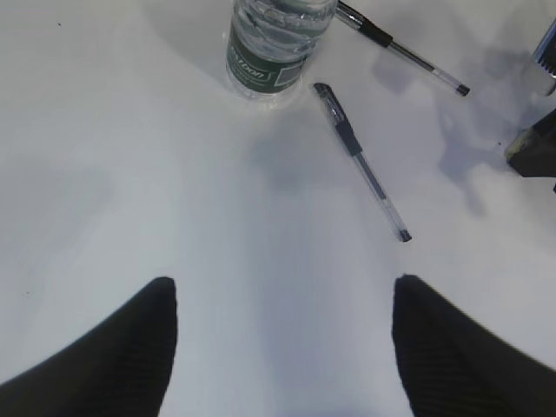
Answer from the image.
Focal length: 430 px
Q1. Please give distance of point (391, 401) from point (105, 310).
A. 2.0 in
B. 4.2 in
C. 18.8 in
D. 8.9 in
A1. D

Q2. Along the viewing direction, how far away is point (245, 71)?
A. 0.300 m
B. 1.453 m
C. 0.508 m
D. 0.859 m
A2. A

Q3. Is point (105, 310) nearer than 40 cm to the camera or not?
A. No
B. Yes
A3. B

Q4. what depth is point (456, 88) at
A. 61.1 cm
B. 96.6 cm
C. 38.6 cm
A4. C

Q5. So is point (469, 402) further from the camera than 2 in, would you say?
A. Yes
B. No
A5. A

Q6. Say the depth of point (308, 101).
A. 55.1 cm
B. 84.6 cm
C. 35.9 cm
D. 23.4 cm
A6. C

